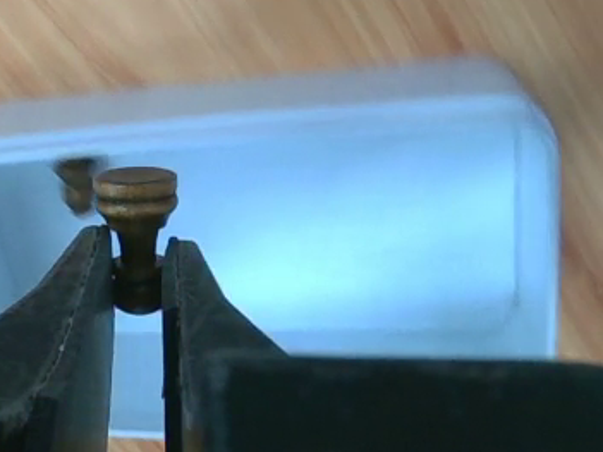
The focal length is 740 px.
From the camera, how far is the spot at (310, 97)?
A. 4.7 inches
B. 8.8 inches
B.
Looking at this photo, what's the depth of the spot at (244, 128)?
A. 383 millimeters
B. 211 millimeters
B.
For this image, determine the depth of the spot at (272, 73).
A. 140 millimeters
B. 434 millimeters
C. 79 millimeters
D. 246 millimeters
D.
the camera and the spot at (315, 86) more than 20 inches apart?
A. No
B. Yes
A.
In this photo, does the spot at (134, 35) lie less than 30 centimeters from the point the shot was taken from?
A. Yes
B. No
A.
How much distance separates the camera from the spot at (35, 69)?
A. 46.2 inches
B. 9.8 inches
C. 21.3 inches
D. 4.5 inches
B.
